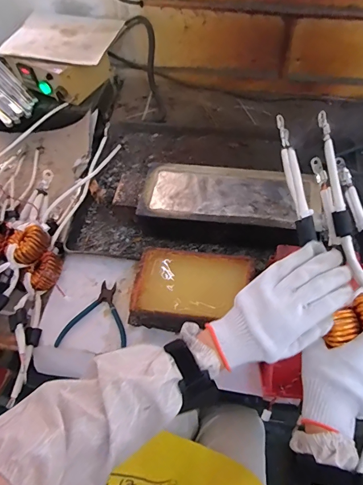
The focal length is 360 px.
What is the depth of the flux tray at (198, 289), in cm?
64.1
